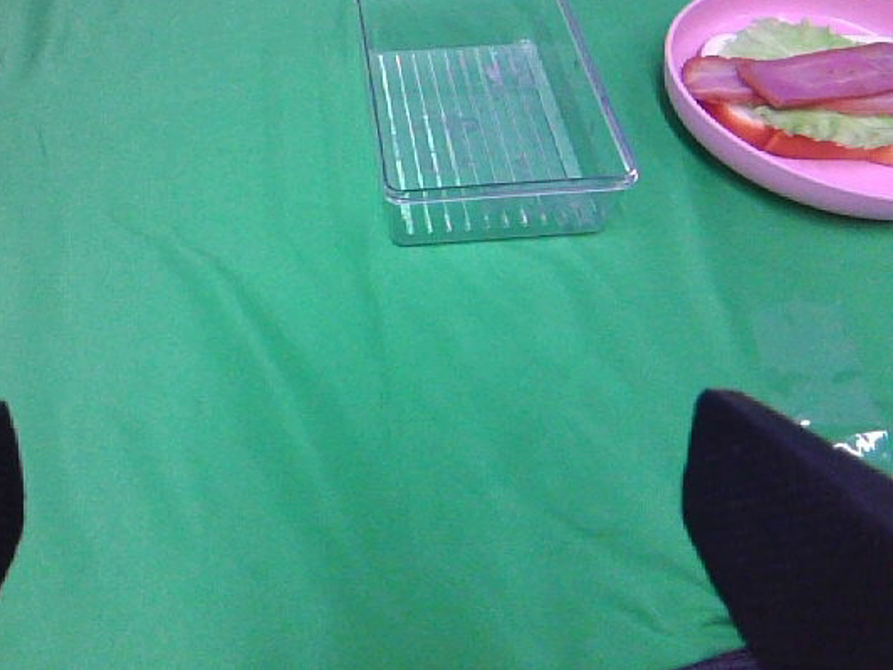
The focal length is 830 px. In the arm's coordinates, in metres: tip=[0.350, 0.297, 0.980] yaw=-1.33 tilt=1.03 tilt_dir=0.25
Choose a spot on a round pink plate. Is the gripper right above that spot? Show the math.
Round pink plate: at (838, 187)
Spot straight below the gripper: below the image
Offset right in the image ≈ 0.264 m
Offset up in the image ≈ 0.248 m
Image right, in the arm's axes = (cos(yaw), sin(yaw)) = (cos(-1.33), sin(-1.33)) = (0.238, -0.971)
Image up, in the arm's axes = (-sin(yaw), cos(yaw)) = (0.971, 0.238)
Move = offset right × image right + offset up × image up = 0.264 × (0.238, -0.971) + 0.248 × (0.971, 0.238) = (0.304, -0.197) m
New position = tip + move = (0.350, 0.297) + (0.304, -0.197) = (0.654, 0.100) m
Length of the move = √(0.304² + (-0.197)²) = 0.362 m
Lined up (within 0.02 m)? 0.362 ≥ 0.02, so no
